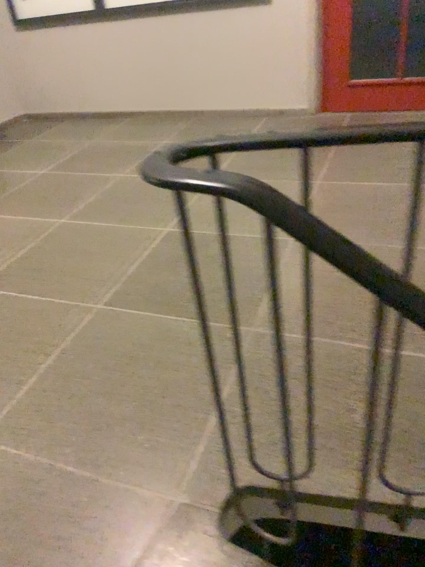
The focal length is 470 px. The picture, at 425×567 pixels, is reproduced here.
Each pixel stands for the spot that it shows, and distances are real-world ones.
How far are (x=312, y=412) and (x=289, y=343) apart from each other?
0.97ft

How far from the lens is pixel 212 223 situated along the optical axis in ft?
7.98

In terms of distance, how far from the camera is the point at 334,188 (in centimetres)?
267

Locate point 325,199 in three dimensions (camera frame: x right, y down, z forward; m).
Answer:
(0.62, -0.43, 2.57)

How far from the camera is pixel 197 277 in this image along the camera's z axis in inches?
71.3

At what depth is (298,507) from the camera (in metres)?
1.24

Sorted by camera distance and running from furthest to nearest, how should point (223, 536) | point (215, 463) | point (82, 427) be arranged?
point (82, 427), point (215, 463), point (223, 536)

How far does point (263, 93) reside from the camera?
154 inches

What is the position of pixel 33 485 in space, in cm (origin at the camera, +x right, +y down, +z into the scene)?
(-49, 57, 128)

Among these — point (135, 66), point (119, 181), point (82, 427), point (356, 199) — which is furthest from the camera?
point (135, 66)

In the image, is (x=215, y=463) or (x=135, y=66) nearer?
(x=215, y=463)

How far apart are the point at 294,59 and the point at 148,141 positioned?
1328 mm

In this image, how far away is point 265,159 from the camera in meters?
3.13

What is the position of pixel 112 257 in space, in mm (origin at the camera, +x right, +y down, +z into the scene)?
(-485, -101, 2305)

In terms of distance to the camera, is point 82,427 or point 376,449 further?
point 82,427

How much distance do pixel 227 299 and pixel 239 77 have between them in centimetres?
343

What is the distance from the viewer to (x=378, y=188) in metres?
2.59

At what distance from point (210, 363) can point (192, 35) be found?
11.2ft

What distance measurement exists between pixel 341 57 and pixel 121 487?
351 cm

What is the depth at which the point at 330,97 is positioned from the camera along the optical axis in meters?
3.78

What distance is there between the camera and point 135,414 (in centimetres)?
146

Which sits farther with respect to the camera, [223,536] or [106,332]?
[106,332]

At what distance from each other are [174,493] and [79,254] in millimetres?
1441
